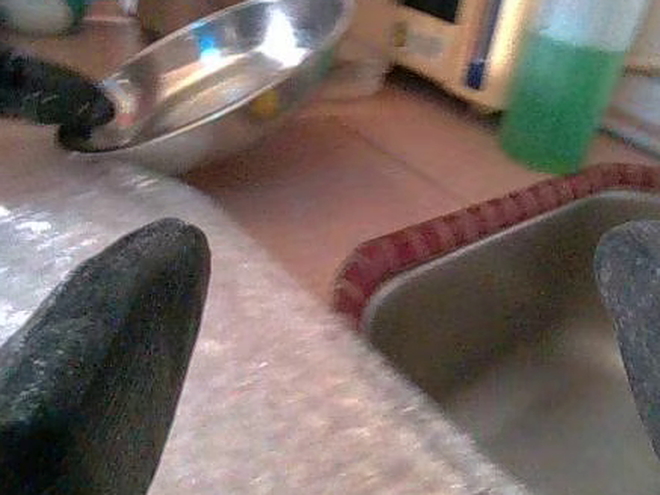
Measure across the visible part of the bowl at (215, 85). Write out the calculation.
Actual size: about 14.2 cm
Edges: (85, 150), (350, 18)
Apparent size = sqrt((350 - 85)^2 + (150 - 18)^2) = 296 px
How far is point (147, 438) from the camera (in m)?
0.074
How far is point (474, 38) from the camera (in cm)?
40.1
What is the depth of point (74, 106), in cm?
27.9
